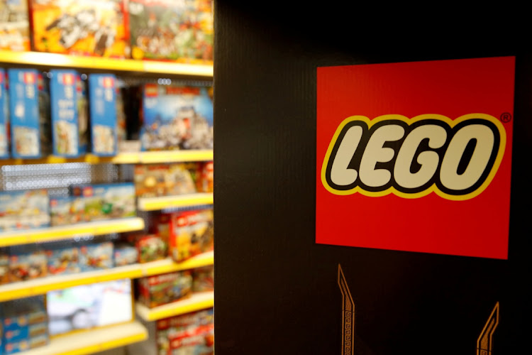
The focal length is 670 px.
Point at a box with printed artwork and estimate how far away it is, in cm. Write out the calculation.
Location: (103, 114)
Endpoints: (101, 74), (105, 155)
Apparent span = sqrt((105 - 101)^2 + (155 - 74)^2) = 81 px
Physical span ≈ 24.4 cm
Distance from the camera = focal length * physical span / apparent span = 670 * 24.4 / 81 = 201.8 cm
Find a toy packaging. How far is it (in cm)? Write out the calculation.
Location: (28, 113)
Endpoints: (25, 69), (30, 157)
Apparent span = sqrt((30 - 25)^2 + (157 - 69)^2) = 88 px
Physical span ≈ 24.5 cm
Distance from the camera = focal length * physical span / apparent span = 670 * 24.5 / 88 = 186.5 cm
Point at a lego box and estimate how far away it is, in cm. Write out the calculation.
Location: (64, 112)
Endpoints: (62, 69), (67, 155)
Apparent span = sqrt((67 - 62)^2 + (155 - 69)^2) = 86 px
Physical span ≈ 24.7 cm
Distance from the camera = focal length * physical span / apparent span = 670 * 24.7 / 86 = 192.4 cm
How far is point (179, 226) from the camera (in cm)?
220.5
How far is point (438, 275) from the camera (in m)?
0.865
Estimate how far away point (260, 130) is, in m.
0.912
